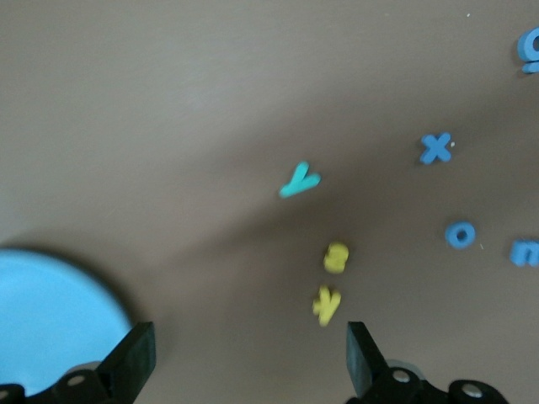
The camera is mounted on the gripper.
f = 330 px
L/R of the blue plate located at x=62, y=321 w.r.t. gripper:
Left
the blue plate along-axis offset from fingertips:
5.5 inches
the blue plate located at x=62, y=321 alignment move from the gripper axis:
Left by 7.5 inches / down by 2.4 inches
